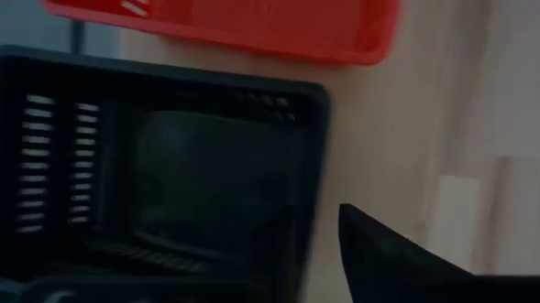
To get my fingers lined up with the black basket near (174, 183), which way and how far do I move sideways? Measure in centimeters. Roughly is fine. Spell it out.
left: thirteen centimetres
